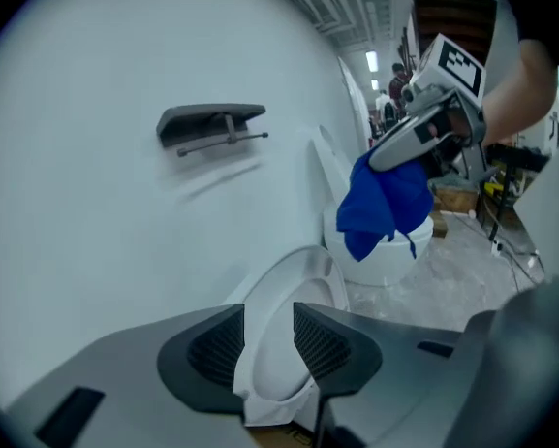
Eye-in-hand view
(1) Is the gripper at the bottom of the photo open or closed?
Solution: Open
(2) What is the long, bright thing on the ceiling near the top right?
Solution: A ceiling light
(3) The spot at pixel (340, 143) and the spot at pixel (218, 155): which one is nearer to the camera?
Solution: the spot at pixel (218, 155)
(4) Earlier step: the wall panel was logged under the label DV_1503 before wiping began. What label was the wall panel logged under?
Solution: DV_1503
(5) Kindly provide the distance between the spot at pixel (295, 189) and the white lid seen at (296, 296). Give it in inches. Roughly is fine.
Solution: approx. 22 inches
(6) closer one? the spot at pixel (205, 300) / the spot at pixel (263, 327)
Solution: the spot at pixel (263, 327)
(7) Please identify which of the spot at pixel (240, 117) and the white lid seen at (296, 296) is nearest the camera.
Solution: the white lid seen at (296, 296)
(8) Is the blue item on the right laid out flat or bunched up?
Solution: Bunched up
